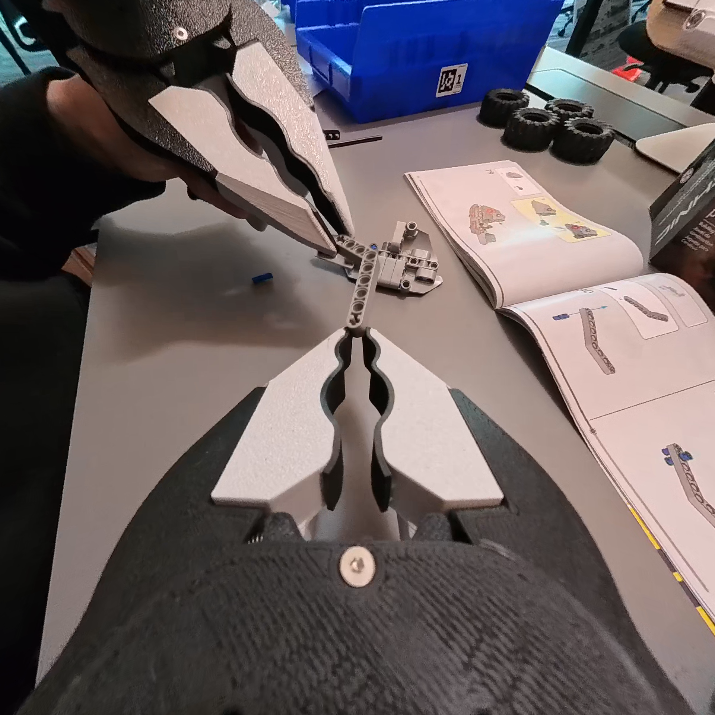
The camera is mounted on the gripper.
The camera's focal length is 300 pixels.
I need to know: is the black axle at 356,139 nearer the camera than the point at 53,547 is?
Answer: No
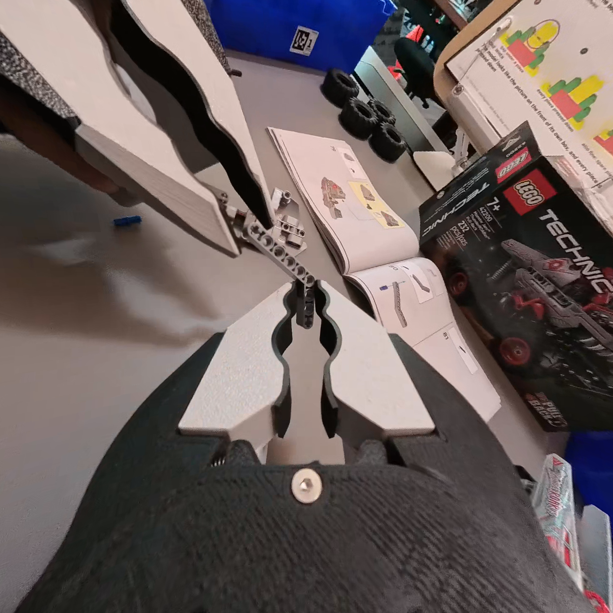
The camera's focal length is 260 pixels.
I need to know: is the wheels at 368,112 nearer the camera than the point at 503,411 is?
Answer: No
